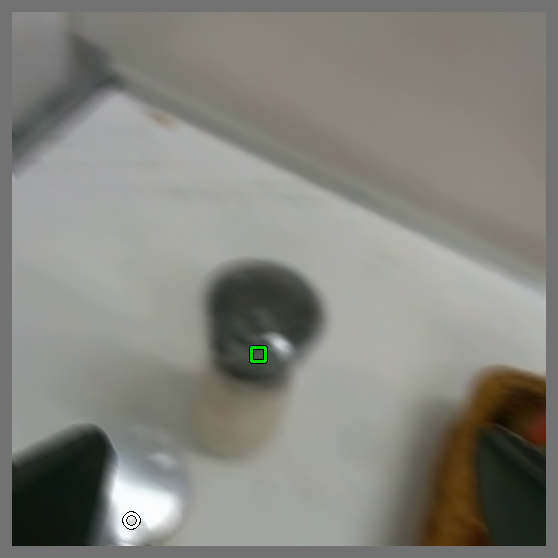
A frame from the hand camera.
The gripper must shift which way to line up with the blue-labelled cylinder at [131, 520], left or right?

left

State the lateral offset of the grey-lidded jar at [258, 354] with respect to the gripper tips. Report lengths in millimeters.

left by 20 mm

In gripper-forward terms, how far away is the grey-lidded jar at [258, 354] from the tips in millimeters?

129 mm

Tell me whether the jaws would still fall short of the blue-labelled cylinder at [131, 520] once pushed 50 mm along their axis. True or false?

false

